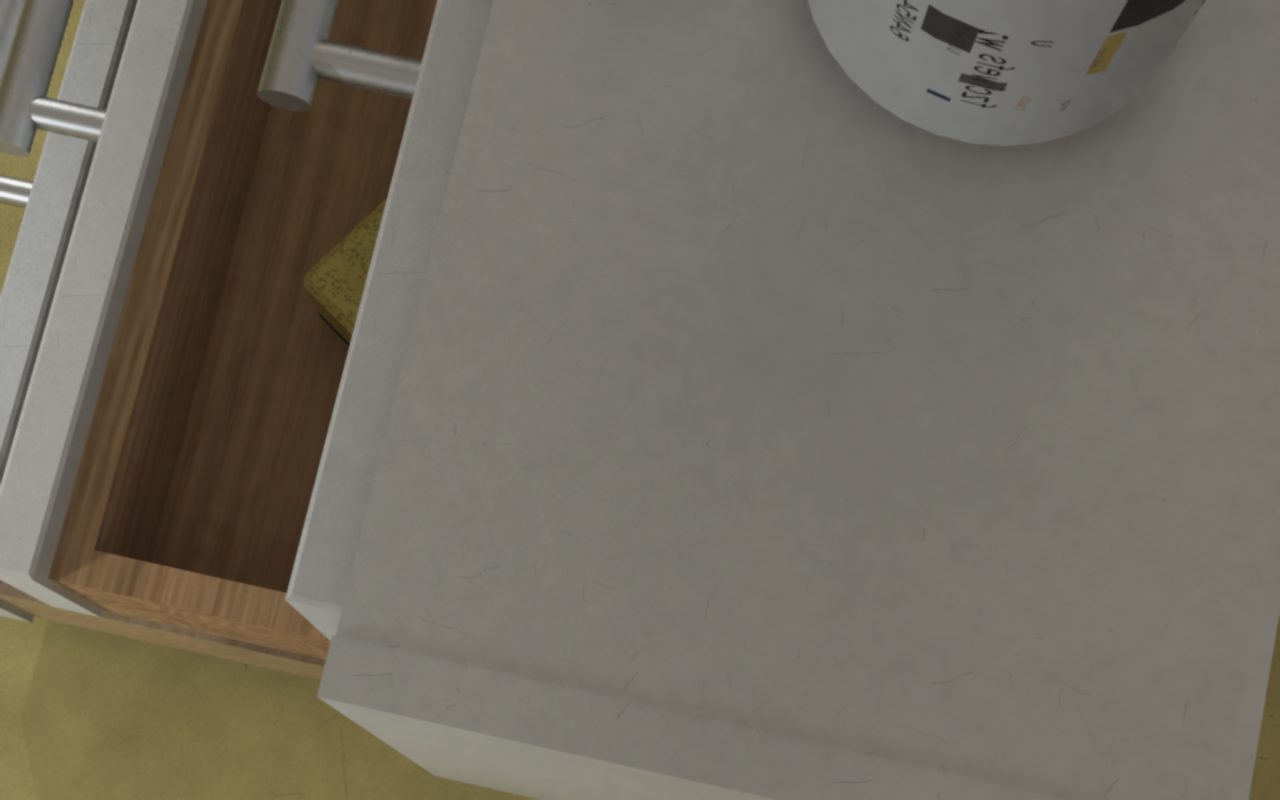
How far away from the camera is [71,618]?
61.5 cm

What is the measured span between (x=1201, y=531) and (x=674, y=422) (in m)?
0.09

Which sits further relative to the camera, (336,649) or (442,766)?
(442,766)

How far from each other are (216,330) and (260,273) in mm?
18

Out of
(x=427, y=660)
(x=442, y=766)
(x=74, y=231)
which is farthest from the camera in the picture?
(x=442, y=766)

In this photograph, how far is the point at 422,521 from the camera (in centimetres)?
39.8

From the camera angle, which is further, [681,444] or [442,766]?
[442,766]

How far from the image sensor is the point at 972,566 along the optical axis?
0.40 m

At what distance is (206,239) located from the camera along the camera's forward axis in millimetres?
545

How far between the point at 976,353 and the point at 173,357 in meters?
0.21

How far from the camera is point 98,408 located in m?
0.51

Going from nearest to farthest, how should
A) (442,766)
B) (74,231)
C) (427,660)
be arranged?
1. (427,660)
2. (74,231)
3. (442,766)

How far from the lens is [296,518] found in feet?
1.84

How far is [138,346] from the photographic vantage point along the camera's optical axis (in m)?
0.51

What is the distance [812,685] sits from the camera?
1.290 feet

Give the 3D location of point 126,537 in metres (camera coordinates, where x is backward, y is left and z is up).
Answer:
(-0.531, 0.116, -0.031)

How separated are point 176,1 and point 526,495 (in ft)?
0.58

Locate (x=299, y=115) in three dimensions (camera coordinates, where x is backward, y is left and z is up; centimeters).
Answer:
(-58.2, 8.4, 7.0)

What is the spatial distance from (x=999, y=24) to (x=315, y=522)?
14.7 cm

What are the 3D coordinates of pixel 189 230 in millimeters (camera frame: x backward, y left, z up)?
(-527, 101, 38)

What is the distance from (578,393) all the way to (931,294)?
6.4 centimetres

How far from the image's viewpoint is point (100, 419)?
20.09 inches

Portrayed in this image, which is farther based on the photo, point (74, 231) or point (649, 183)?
point (74, 231)
